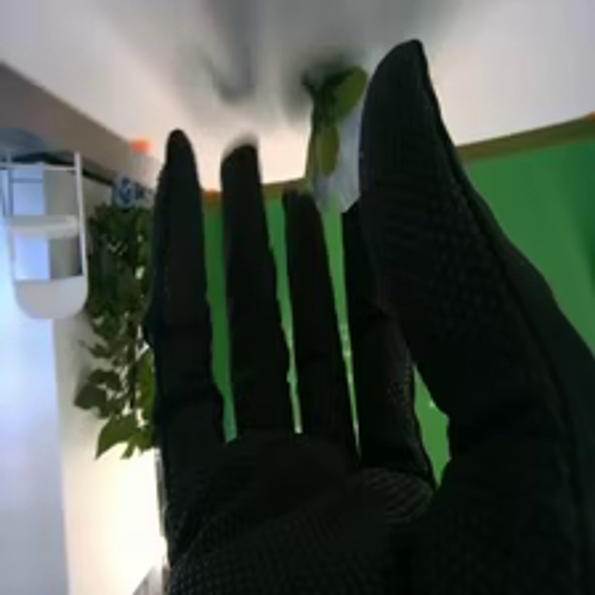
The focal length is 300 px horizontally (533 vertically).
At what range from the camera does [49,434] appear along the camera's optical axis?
217.6 centimetres

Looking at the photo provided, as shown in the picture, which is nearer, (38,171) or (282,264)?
(282,264)

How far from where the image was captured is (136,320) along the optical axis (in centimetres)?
247.9

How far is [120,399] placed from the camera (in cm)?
240.4

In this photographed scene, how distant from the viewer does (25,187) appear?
2.189 meters

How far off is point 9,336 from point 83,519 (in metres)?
0.932

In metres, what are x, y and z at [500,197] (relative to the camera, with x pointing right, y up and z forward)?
(0.686, 0.187, 1.019)

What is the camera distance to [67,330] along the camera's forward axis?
2.261 metres

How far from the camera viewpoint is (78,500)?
2.268 m

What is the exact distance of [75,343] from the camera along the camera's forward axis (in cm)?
230.8

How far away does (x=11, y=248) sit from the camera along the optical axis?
85.04 inches

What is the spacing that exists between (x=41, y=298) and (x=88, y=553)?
116.5 cm

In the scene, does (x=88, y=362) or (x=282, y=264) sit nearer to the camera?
(x=282, y=264)

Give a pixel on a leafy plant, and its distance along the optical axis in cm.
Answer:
(120, 333), 242.5 cm

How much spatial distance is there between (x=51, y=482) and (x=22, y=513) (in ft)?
0.788

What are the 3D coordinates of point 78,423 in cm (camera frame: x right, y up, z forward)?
(-170.9, -55.7, 228.9)

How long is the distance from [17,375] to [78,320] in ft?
1.390
